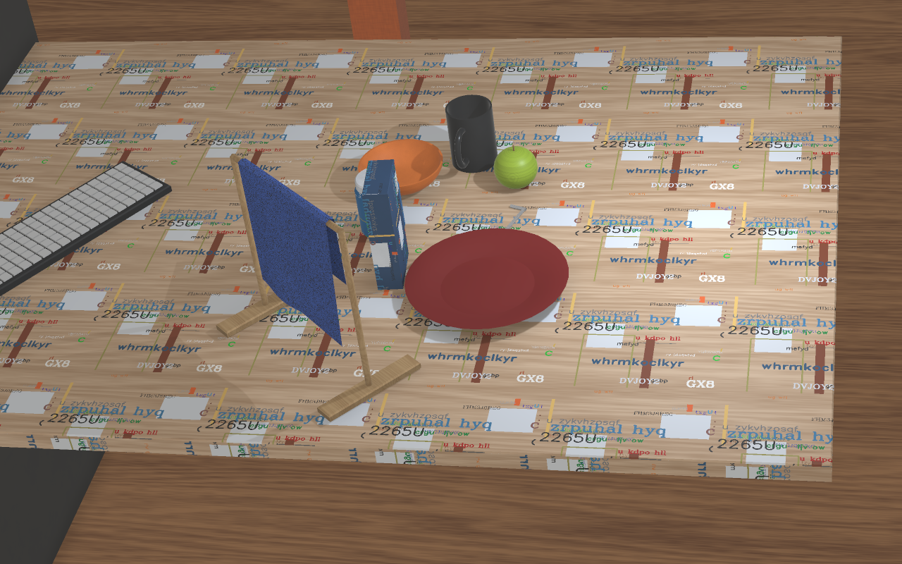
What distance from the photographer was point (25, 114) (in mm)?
3279

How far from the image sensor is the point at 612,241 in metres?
2.78

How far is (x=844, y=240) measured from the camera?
4155 mm

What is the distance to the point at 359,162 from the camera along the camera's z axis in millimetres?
2958

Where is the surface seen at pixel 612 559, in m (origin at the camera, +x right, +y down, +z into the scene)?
(0.306, 0.525, 3.454)

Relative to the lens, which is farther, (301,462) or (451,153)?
(301,462)

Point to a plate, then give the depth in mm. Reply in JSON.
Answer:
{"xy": [486, 278], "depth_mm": 2732}

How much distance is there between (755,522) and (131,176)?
1358 millimetres

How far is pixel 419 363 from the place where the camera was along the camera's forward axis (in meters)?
2.58

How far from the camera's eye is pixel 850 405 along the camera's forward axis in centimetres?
371.7

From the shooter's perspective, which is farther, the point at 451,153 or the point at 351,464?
the point at 351,464

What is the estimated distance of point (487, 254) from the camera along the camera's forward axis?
277.8cm

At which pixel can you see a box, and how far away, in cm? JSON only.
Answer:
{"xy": [385, 224], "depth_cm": 267.0}

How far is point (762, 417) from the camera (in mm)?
2430

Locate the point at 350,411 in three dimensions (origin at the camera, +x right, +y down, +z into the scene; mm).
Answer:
(-139, 180, 2534)

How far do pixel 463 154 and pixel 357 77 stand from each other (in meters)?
0.39

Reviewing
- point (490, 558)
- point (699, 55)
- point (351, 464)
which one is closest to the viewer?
point (699, 55)

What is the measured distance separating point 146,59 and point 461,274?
954 millimetres

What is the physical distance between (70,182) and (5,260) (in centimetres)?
24.1
